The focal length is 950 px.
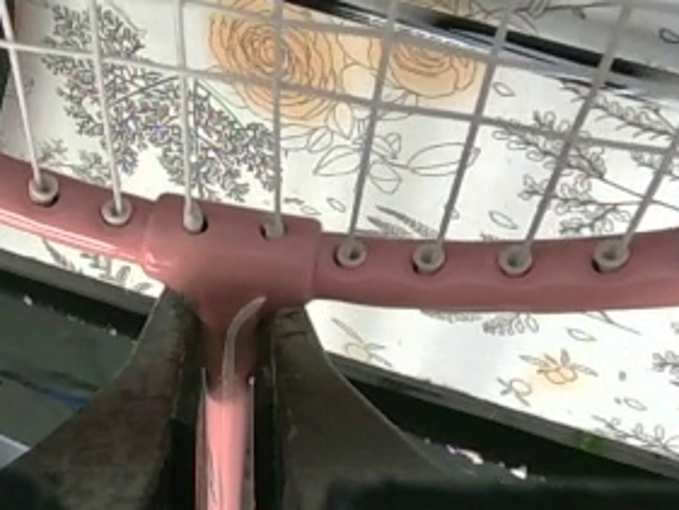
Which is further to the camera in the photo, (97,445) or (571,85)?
(571,85)

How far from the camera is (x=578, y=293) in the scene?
0.12m

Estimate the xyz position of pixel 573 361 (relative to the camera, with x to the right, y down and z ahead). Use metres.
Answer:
(0.059, 0.027, 0.252)

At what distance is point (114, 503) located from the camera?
64 mm

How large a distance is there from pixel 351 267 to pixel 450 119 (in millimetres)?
110

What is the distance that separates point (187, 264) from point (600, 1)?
4.14 inches

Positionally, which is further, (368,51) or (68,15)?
(68,15)

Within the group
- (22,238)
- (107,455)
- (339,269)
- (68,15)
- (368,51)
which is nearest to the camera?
(107,455)

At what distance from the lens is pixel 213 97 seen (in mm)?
256

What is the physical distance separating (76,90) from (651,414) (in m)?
0.19

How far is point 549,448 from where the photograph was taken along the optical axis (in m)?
0.28

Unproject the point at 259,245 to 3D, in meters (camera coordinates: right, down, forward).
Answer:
(-0.010, -0.001, 0.117)

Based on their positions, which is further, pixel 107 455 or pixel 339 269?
pixel 339 269

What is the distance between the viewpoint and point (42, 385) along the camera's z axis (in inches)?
17.12

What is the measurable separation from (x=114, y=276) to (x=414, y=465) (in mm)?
276

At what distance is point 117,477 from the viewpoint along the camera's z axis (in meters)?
0.07

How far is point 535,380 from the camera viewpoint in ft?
0.87

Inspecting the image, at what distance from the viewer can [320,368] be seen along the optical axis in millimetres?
105

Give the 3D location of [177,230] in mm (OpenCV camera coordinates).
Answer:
(-20, -3, 114)

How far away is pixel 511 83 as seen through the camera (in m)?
0.21

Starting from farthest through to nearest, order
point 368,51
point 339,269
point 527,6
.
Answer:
point 368,51, point 527,6, point 339,269

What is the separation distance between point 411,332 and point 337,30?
0.335 ft

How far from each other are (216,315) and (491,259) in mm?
35
